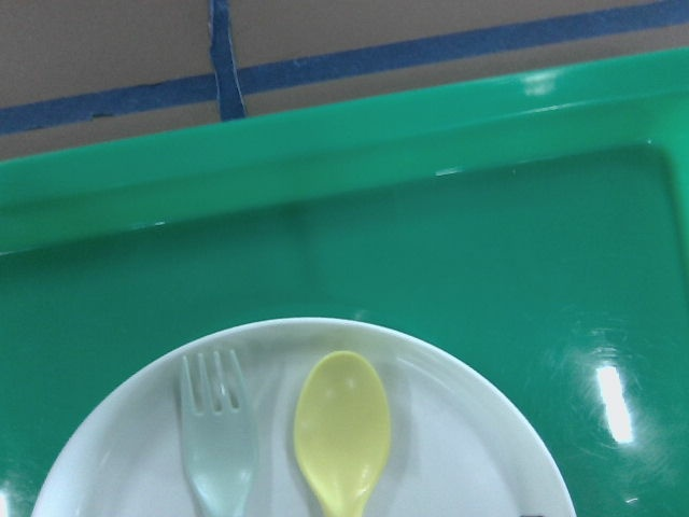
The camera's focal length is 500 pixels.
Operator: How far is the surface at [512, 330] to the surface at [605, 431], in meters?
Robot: around 0.055 m
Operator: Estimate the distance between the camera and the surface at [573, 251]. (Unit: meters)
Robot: around 0.194 m
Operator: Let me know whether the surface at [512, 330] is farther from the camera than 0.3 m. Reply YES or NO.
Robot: NO
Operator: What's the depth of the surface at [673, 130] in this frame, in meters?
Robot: around 0.191 m
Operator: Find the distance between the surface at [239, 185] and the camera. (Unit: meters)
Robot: around 0.183 m
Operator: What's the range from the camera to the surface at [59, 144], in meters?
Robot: around 0.187 m
